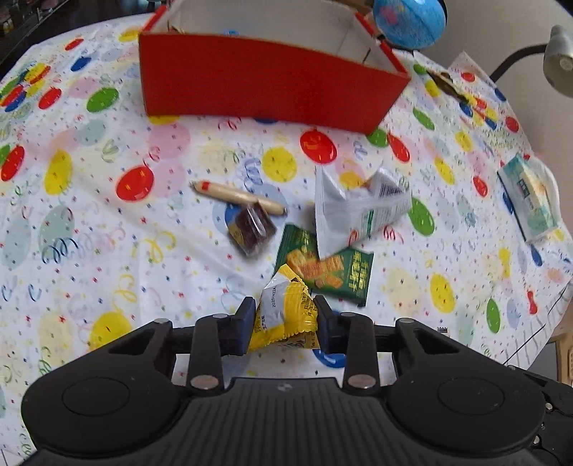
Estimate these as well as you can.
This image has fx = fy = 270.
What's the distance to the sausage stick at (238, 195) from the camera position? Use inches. 8.8in
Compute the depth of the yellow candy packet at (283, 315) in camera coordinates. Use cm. 14.0cm
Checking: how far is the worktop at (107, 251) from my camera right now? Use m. 0.183m
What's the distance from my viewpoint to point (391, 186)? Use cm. 24.7cm
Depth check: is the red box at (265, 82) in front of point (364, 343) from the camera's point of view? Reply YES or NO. NO
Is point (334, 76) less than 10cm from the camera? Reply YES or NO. NO
